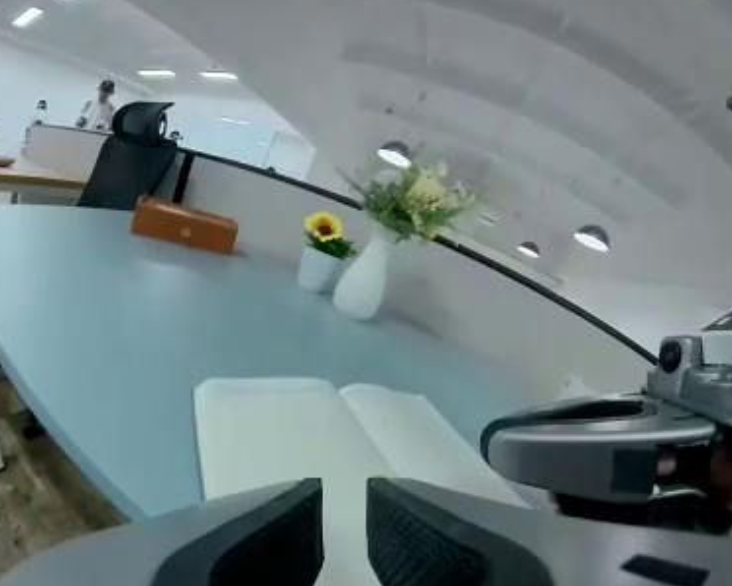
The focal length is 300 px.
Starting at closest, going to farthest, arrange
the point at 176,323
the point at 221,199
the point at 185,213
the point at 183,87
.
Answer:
1. the point at 176,323
2. the point at 185,213
3. the point at 221,199
4. the point at 183,87

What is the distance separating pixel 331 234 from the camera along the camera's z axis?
0.692 metres

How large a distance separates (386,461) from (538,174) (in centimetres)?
536.0

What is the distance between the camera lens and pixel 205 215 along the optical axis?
26.37 inches

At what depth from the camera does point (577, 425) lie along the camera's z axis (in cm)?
11.1

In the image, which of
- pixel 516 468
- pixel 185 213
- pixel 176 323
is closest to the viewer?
pixel 516 468

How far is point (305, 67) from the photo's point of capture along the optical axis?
358.5 centimetres

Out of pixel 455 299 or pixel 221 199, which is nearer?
pixel 455 299

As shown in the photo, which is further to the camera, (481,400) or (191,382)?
(481,400)

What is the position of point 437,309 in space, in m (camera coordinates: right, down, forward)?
(0.209, 0.046, 0.859)

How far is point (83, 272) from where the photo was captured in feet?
1.014

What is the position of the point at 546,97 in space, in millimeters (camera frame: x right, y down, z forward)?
(2259, -2495, 3207)

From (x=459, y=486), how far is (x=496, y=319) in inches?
26.61

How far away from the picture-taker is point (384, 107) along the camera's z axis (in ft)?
15.322

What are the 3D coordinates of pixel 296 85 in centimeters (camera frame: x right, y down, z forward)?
(-90.7, -292.8, 374.2)

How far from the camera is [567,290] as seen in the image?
466.8cm

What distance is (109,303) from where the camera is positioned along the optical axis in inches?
10.85

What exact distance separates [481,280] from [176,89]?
632.4 centimetres

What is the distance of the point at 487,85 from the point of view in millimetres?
3520

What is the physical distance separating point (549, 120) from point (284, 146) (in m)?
4.432

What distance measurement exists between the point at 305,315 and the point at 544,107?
447.1 cm

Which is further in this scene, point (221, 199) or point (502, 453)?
point (221, 199)

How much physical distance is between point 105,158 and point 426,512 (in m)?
1.491
